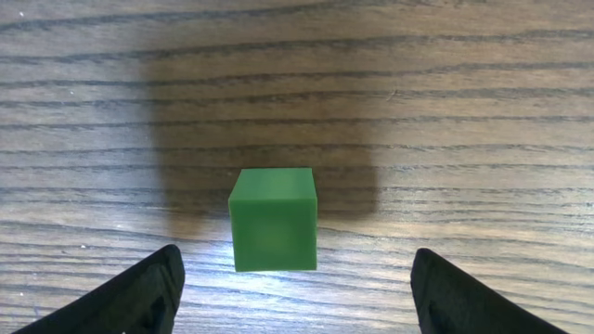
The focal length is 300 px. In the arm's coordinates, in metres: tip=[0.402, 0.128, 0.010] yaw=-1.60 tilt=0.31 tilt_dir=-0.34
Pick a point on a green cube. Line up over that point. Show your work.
Green cube: at (274, 220)
Spot straight below the gripper: (298, 260)
Offset right in the picture ≈ -0.006 m
Offset up in the picture ≈ 0.017 m
Picture right, in the arm's axes = (cos(yaw), sin(yaw)) = (cos(-1.60), sin(-1.60)) = (-0.029, -1.000)
Picture up, in the arm's axes = (-sin(yaw), cos(yaw)) = (1.000, -0.029)
Move = offset right × picture right + offset up × picture up = -0.006 × (-0.029, -1.000) + 0.017 × (1.000, -0.029) = (0.017, 0.006) m
Goal = tip + move = (0.402, 0.128) + (0.017, 0.006) = (0.419, 0.134) m
Length of the move = √(0.017² + 0.006²) = 0.018 m
Lined up to begin with (within 0.02 m)? 0.018 < 0.02, so yes
